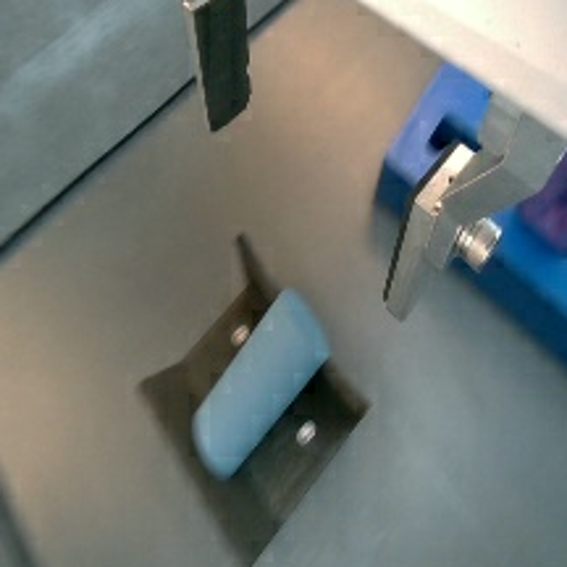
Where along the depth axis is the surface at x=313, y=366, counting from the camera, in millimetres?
approx. 248 mm
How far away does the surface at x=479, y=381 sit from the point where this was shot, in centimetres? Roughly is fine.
approx. 32 cm
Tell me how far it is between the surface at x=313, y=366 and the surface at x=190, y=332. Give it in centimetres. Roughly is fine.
approx. 13 cm
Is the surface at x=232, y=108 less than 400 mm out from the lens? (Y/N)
Y
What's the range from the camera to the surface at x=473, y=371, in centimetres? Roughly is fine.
approx. 32 cm
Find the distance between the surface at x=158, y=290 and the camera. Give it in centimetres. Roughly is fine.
approx. 35 cm
